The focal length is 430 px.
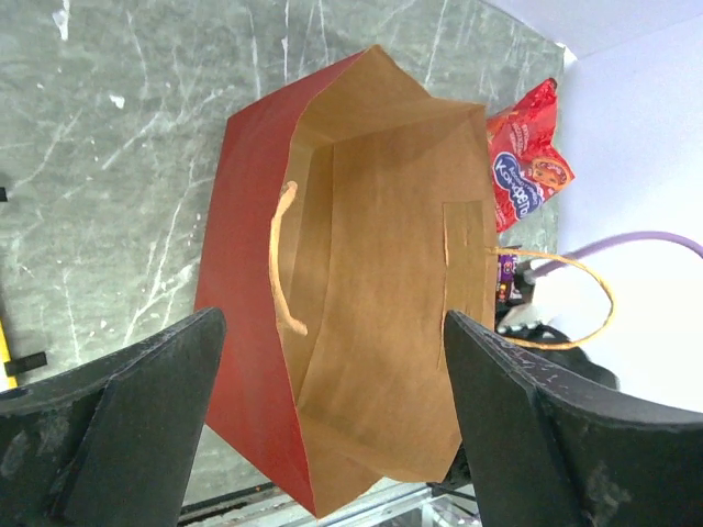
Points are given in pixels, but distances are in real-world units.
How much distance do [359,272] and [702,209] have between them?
0.63 meters

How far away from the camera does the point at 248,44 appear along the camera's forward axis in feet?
1.61

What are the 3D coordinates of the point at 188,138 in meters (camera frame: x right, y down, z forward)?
(-0.174, -0.137, 0.459)

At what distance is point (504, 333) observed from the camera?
41.7cm

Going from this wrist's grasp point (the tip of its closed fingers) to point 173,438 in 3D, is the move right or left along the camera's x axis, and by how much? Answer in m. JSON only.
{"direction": "left", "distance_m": 0.045}

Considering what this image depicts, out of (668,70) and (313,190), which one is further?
(668,70)

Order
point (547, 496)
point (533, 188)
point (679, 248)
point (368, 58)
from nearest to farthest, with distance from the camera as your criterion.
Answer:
point (547, 496) < point (368, 58) < point (533, 188) < point (679, 248)

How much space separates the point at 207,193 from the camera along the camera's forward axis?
47.2 cm

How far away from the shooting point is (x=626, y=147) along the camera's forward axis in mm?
793

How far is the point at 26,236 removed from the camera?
0.39 m

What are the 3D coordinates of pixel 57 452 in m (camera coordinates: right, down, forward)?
(-0.044, 0.028, 0.064)

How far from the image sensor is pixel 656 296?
2.483ft

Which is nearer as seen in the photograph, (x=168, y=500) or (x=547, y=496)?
(x=547, y=496)

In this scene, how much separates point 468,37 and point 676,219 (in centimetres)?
47.0

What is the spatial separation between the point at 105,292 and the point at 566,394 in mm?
444

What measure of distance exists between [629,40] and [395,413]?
0.83 meters

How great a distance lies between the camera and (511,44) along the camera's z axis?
749 millimetres

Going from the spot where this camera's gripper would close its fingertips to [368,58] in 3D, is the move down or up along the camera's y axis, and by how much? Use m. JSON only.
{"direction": "up", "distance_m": 0.149}

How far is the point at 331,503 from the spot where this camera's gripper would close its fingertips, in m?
0.17

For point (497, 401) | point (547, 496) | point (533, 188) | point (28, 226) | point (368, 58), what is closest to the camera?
point (547, 496)

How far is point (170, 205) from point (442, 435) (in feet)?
1.14

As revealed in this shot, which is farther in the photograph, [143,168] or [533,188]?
[533,188]

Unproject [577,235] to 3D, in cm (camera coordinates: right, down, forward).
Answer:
(46.3, -6.3, 87.3)

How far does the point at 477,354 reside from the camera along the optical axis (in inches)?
4.33

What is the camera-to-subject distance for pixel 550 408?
0.08 metres

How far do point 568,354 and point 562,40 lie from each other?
728 mm

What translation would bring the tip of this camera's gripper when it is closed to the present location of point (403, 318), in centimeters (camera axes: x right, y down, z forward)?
(5.0, 3.2, 26.4)
